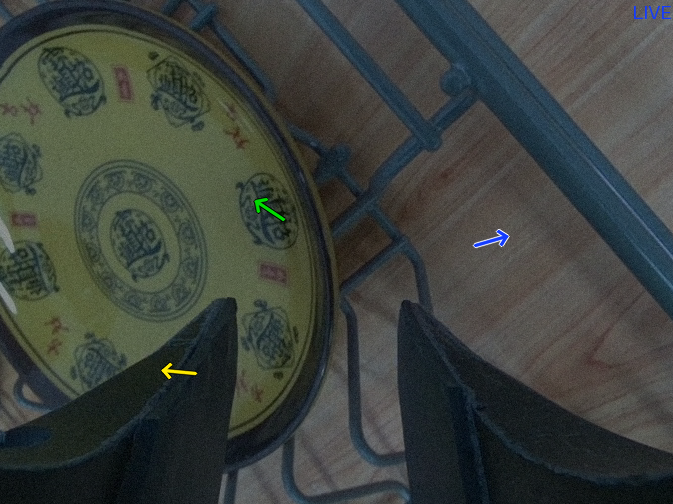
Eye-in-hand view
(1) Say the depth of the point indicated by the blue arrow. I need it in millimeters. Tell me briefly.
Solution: 185 millimeters or so.
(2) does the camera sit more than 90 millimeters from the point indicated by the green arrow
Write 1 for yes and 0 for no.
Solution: 1
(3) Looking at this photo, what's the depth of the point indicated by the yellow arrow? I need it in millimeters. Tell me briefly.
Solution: 99 millimeters.
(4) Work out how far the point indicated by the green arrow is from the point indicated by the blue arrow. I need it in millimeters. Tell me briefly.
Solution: Around 72 millimeters.
